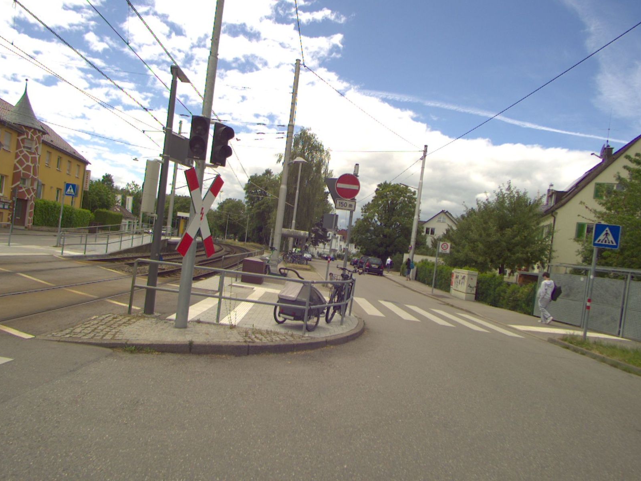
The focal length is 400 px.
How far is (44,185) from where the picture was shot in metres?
39.0

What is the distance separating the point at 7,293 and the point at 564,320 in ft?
57.8

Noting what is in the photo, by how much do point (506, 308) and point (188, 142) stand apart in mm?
16765

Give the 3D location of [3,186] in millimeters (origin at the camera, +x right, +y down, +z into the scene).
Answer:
(-25111, -4142, 30131)

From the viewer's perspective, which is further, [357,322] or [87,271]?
[87,271]

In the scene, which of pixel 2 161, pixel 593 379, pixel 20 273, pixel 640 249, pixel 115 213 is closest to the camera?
pixel 593 379

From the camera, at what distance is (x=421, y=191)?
35168mm

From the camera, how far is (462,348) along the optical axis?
8174 mm

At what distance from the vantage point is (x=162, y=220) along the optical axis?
668 cm

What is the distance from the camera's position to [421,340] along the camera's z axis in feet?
27.9

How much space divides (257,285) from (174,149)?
24.6 ft

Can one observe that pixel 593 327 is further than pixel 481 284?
No

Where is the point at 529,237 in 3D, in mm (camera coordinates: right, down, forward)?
(13717, -171, 26812)

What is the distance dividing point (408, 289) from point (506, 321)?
11.3m

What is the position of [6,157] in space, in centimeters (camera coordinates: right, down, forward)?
(-2441, -618, 2965)

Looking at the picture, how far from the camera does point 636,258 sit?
61.4 ft

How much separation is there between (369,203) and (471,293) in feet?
149

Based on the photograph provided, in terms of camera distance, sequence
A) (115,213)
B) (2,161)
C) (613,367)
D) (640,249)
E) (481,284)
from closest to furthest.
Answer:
(613,367) → (640,249) → (481,284) → (2,161) → (115,213)

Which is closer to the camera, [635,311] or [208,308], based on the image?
[208,308]

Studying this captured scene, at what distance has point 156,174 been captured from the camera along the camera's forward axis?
21.4ft

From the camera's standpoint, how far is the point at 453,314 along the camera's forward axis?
14.8 meters

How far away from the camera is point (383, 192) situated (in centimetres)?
6064

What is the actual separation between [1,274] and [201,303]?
5.11 meters
